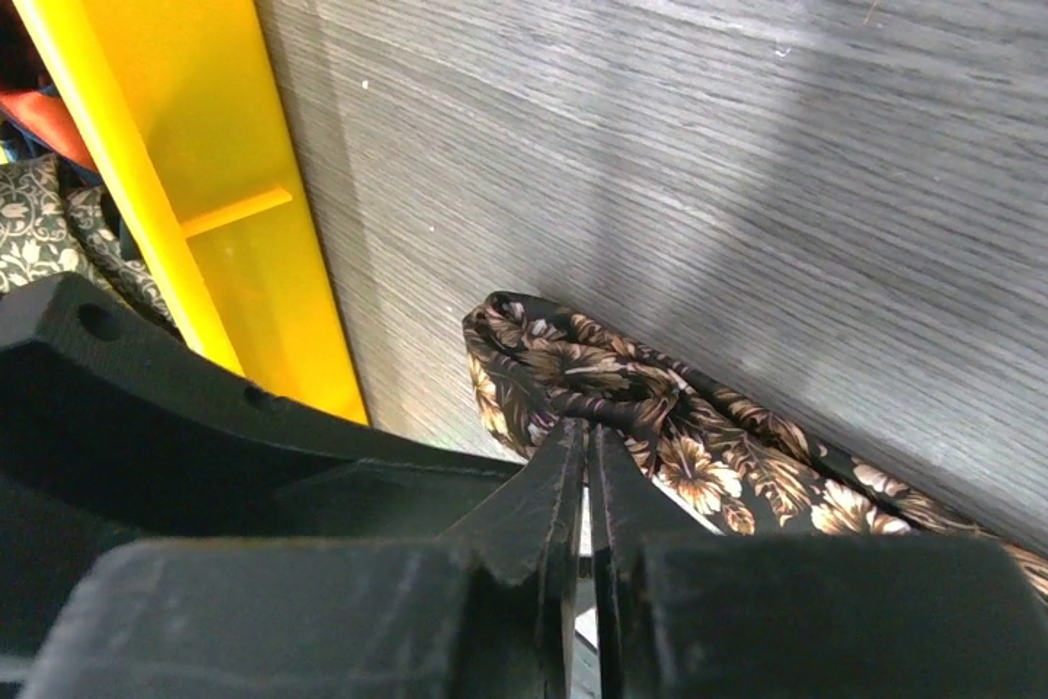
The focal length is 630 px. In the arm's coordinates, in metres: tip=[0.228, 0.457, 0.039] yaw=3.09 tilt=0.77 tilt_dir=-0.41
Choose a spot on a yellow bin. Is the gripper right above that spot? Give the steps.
Yellow bin: at (156, 61)
Where the gripper would land: (651, 382)
Gap right in the picture ≈ -0.152 m
Gap up in the picture ≈ 0.065 m
Picture right, in the arm's axes = (cos(yaw), sin(yaw)) = (cos(3.09), sin(3.09)) = (-0.999, 0.052)
Picture up, in the arm's axes = (-sin(yaw), cos(yaw)) = (-0.052, -0.999)
Move = gap right * picture right + gap up * picture up = -0.152 * (-0.999, 0.052) + 0.065 * (-0.052, -0.999) = (0.148, -0.073) m
New position = tip + move = (0.228, 0.457) + (0.148, -0.073) = (0.376, 0.384) m
Distance to move = sqrt(0.148^2 + (-0.073)^2) = 0.165 m
Lined up (within 0.02 m)? 0.165 >= 0.02, so no
